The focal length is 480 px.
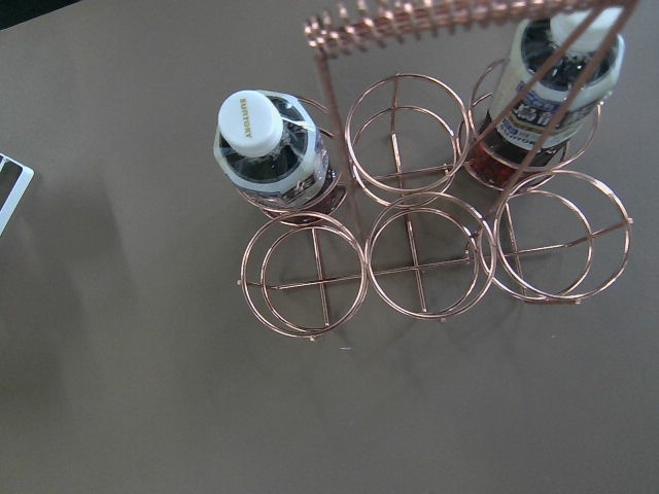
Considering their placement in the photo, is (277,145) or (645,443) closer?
(277,145)

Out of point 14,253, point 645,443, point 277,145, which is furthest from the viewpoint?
point 14,253

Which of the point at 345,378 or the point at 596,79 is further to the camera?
the point at 345,378

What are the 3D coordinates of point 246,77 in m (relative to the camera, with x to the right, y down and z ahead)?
(-0.078, -0.161, 0.448)

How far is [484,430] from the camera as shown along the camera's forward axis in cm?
39.3

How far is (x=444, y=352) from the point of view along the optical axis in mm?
403

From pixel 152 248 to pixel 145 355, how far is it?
0.315 ft

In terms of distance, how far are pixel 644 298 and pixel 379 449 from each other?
0.825 ft

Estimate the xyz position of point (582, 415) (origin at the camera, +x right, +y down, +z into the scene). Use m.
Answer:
(0.204, 0.134, 0.387)

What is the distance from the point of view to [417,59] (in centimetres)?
43.5

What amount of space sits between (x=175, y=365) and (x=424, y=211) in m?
0.257

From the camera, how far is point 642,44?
41.9 cm

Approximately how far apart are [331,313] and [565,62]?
0.847 ft

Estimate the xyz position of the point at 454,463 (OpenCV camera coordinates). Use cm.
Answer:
(10.2, 17.5, 39.2)

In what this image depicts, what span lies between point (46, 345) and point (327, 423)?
264mm

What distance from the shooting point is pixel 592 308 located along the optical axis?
0.396 metres

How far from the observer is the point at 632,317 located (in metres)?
0.393

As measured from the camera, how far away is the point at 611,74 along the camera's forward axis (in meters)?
0.243

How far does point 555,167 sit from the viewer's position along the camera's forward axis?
36.3cm

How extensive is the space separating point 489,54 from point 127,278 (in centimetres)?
38.5

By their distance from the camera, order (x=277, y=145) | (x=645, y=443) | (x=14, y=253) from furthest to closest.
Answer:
(x=14, y=253) > (x=645, y=443) > (x=277, y=145)

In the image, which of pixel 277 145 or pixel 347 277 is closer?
pixel 277 145

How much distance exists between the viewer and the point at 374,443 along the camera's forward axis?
40.0 centimetres
